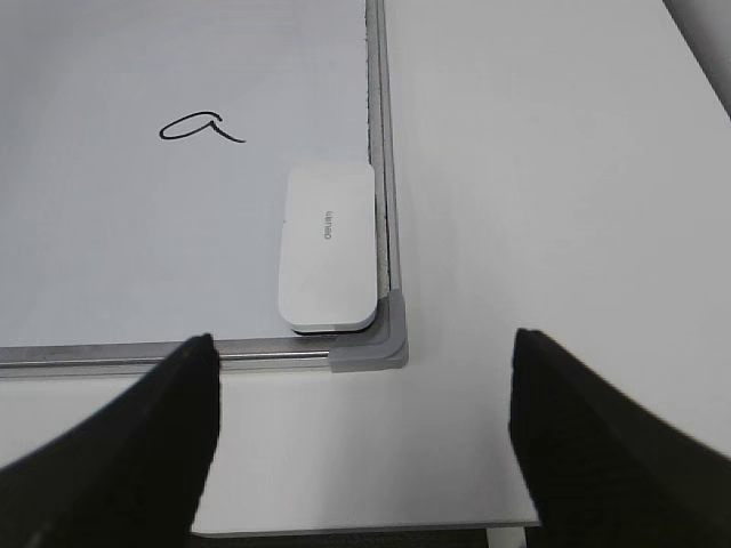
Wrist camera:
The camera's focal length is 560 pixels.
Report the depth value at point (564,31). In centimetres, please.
Point (564,31) sits 52.5 cm from the camera.
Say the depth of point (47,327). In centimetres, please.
From where the picture was taken, point (47,327) is about 37.6 cm away.
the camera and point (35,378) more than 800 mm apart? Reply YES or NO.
NO
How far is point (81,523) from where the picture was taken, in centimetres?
In this image, the depth of point (81,523) is roughly 6.3 cm.
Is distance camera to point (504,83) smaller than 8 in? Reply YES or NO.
NO
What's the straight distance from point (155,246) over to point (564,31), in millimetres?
As the crow flies, point (155,246) to point (564,31) is 409 mm.
